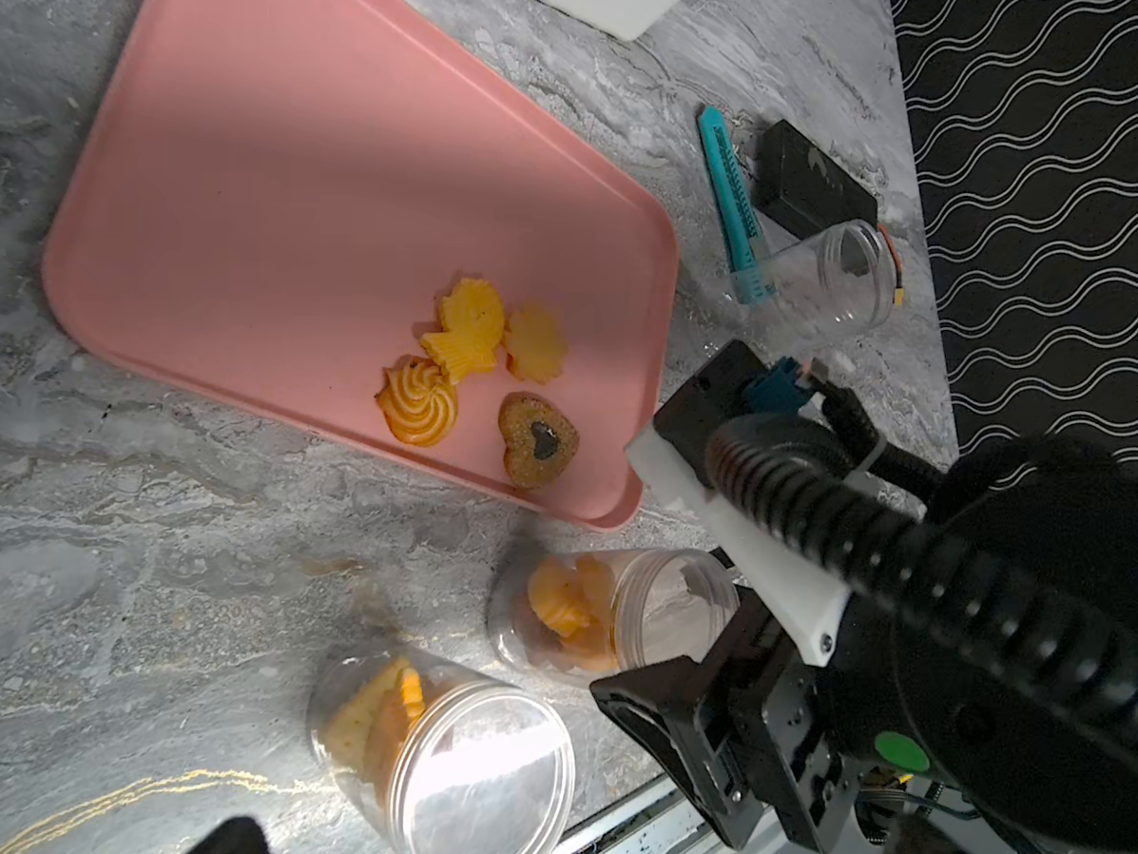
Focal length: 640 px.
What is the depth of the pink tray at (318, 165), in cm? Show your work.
Physical size ≈ 31.1 cm
Edge pixels: (98, 115), (668, 312)
Size in the image = √((668 - 98)² + (312 - 115)²) = 603 px
Distance from the camera = focal length · physical size / size in the image = 640 · 31.1 / 603 = 33.0 cm
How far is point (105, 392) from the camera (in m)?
0.252
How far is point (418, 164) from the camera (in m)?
0.337
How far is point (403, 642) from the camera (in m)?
0.314
